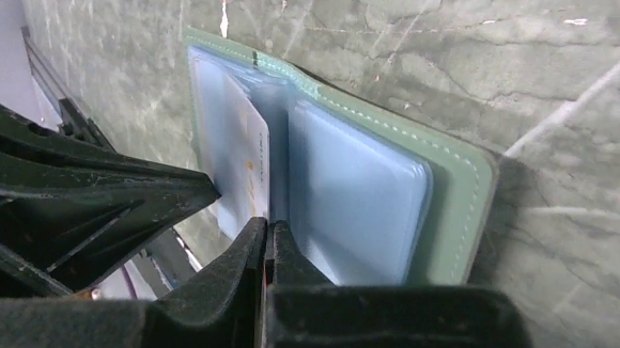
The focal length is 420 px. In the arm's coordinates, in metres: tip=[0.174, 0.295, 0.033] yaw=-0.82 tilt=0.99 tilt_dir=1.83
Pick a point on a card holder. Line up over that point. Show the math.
Card holder: at (460, 168)
Going straight down, the gripper lands at: (304, 211)
Offset right in the picture ≈ 0.055 m
Offset up in the picture ≈ 0.039 m
Picture right, in the arm's axes = (cos(yaw), sin(yaw)) = (cos(-0.82), sin(-0.82)) = (0.682, -0.731)
Picture up, in the arm's axes = (-sin(yaw), cos(yaw)) = (0.731, 0.682)
Move = offset right * picture right + offset up * picture up = 0.055 * (0.682, -0.731) + 0.039 * (0.731, 0.682) = (0.066, -0.014) m
Goal = tip + move = (0.174, 0.295) + (0.066, -0.014) = (0.240, 0.281) m
Length of the move = sqrt(0.066^2 + (-0.014)^2) = 0.067 m
Lined up to begin with (within 0.02 m)? 0.067 >= 0.02, so no
